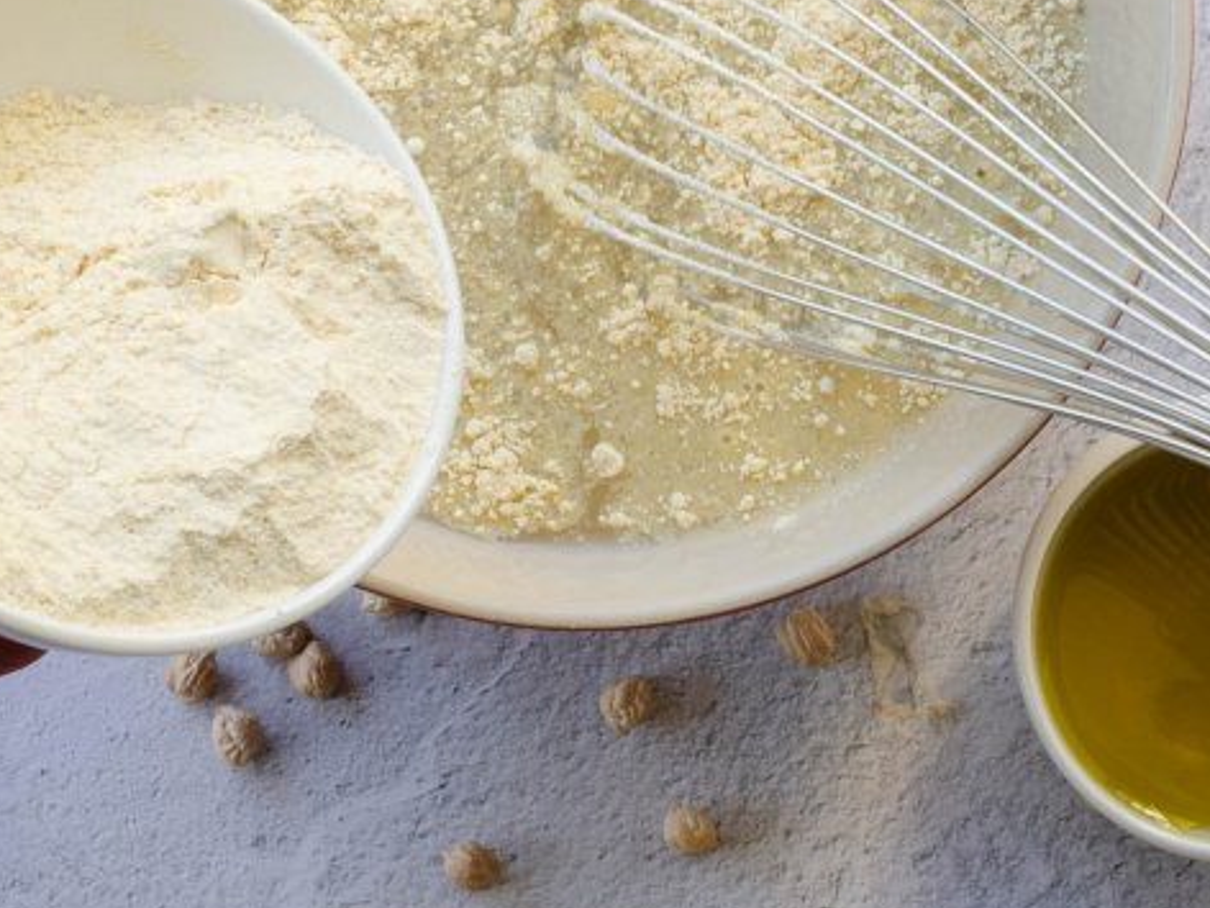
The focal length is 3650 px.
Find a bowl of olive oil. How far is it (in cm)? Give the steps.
Location: (1154, 650)
Edges: (1113, 445), (1198, 857)
Size in pixels = √((1198 − 1113)² + (857 − 445)²) = 421 px
True size ≈ 8.0 cm
Depth = focal length × true size / size in pixels = 3650 × 8.0 / 421 = 69.4 cm
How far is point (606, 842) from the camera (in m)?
0.705
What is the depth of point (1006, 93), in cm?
66.8
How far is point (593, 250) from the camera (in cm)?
66.5
